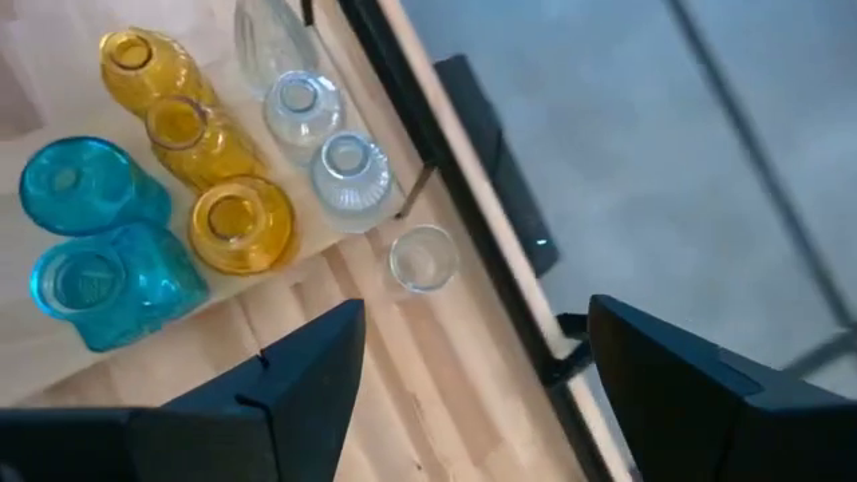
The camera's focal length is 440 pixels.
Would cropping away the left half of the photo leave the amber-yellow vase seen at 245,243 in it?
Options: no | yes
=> no
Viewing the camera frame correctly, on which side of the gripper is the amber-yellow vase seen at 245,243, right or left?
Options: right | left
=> left
